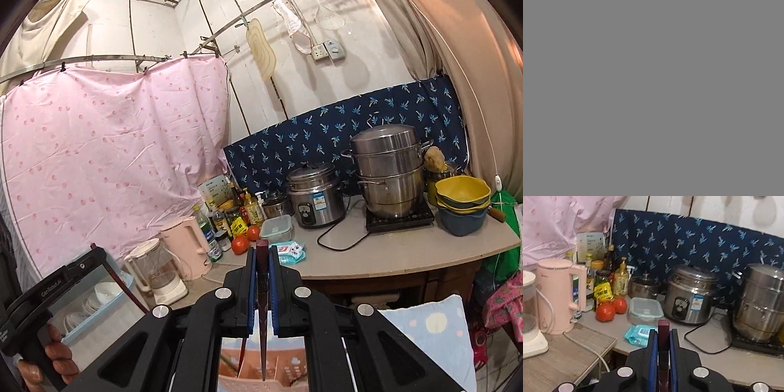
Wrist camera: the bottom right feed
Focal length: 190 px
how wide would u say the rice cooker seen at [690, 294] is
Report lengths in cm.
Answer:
22.8 centimetres
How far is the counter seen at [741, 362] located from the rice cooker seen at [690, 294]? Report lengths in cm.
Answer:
38.2 centimetres
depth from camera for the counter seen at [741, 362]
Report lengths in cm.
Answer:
68.9 centimetres
